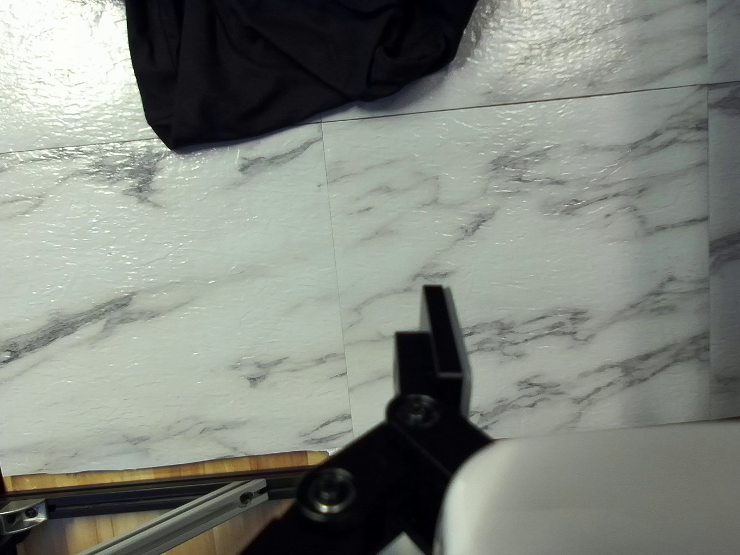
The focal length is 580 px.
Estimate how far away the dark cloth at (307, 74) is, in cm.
44.6
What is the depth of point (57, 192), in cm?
46.1
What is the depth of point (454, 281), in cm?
47.5
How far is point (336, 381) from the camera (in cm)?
48.7
